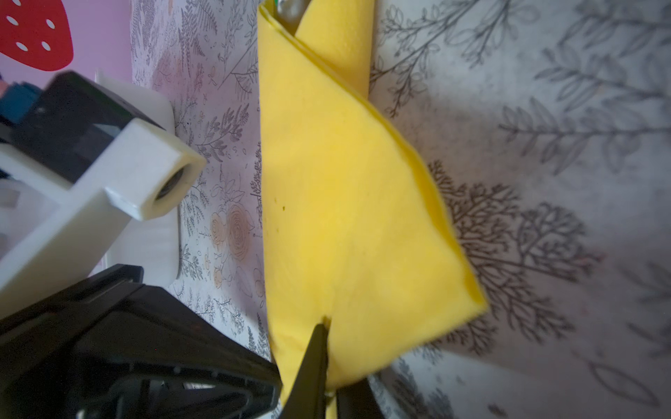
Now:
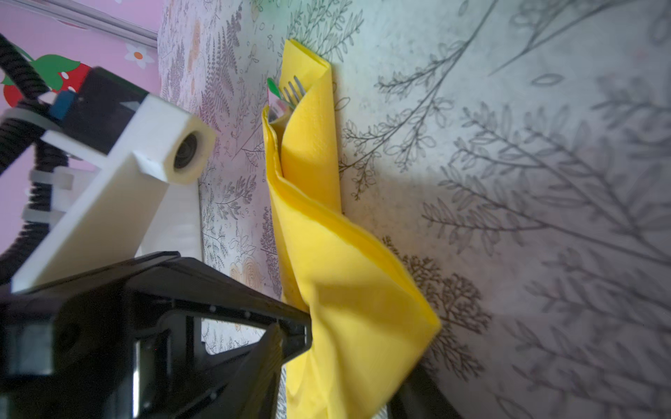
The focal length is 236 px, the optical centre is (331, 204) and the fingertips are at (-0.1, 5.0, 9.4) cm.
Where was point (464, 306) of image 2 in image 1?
[554, 246]
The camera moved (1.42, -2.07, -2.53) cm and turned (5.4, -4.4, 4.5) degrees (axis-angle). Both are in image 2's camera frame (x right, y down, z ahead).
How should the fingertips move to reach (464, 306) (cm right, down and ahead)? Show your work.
Match in image 1: (554, 246)
Lens distortion: small
With the camera's turn undone = (554, 246) rotated by (-5.4, 4.4, -4.5) degrees = (600, 254)
Shift in x = 600 - 464 = 136 px
Pixels from centre = 600 - 331 = 269 px
Depth = (focal length * move right - pixels from centre * move ahead) / shift = (236 * 1.42 - 269 * (-2.53)) / 136 = (335.12 - (-680.57)) / 136 = 1015.69 / 136 = 7.5 cm
Right of the camera: about 4.2 cm
Down from the camera: about 3.0 cm
From the fingertips = (right, down, depth) - fingertips = (4.2, 3.0, 7.5) - (-0.1, 5.0, 9.4) = (4.3, -2.0, -1.9) cm
Between the fingers? no
